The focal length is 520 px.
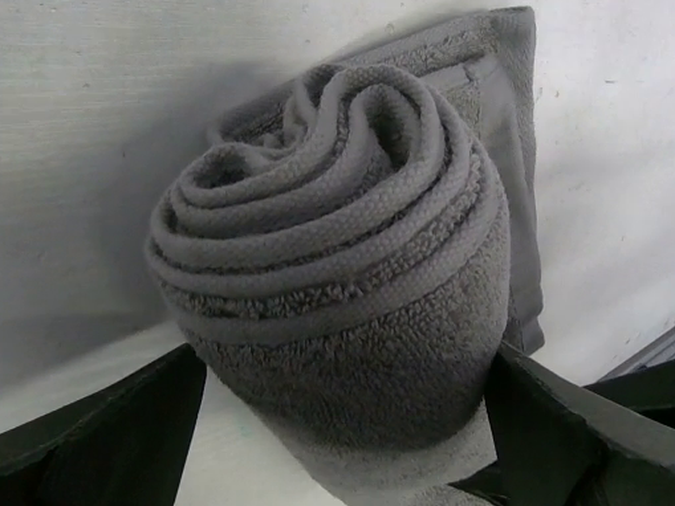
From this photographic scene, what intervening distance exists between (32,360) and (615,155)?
1.012ft

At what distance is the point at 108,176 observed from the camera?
13.7 cm

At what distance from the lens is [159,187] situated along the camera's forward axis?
146mm

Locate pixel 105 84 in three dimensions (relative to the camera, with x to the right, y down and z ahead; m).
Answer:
(-0.055, -0.040, 0.127)

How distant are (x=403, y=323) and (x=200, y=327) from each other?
0.132ft

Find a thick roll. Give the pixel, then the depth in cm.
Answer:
(338, 272), 9.4 cm

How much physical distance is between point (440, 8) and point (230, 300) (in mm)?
133

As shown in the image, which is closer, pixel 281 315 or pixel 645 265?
pixel 281 315

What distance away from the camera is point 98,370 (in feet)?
0.519

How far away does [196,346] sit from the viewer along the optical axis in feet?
0.356

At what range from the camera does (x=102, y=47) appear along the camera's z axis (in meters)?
0.124

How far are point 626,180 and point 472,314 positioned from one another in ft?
0.898

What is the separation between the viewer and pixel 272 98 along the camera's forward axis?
0.501 ft

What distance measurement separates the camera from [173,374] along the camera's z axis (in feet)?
0.407

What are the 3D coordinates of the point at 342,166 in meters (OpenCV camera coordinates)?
(0.001, -0.016, 0.099)

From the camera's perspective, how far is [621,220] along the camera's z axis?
34.6cm

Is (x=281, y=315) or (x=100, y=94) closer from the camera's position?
(x=281, y=315)

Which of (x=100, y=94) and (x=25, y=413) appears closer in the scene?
(x=100, y=94)
